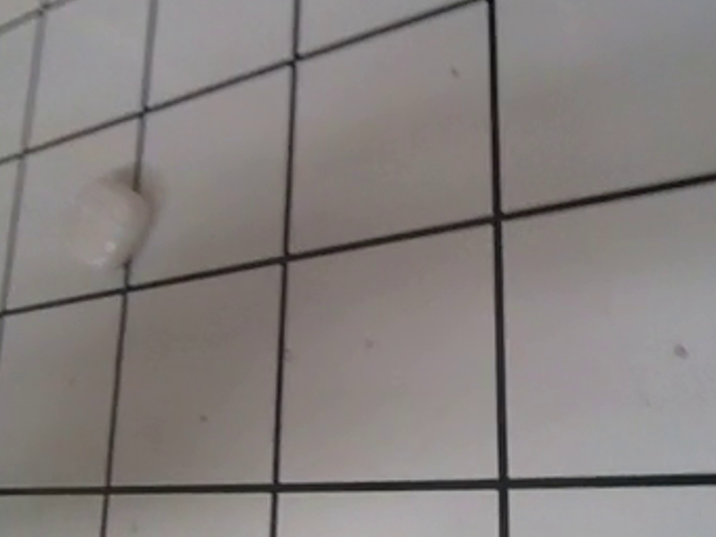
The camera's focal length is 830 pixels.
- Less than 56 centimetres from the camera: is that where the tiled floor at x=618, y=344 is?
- Yes.
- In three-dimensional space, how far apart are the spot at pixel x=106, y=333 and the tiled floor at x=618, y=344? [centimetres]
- 25.5 centimetres.
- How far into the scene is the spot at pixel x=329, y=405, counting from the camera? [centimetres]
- 33.6 centimetres.
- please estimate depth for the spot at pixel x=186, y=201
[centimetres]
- 41.5 centimetres.
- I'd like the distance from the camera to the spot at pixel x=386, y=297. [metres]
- 0.338 metres.
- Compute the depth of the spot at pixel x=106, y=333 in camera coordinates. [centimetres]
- 41.9 centimetres.
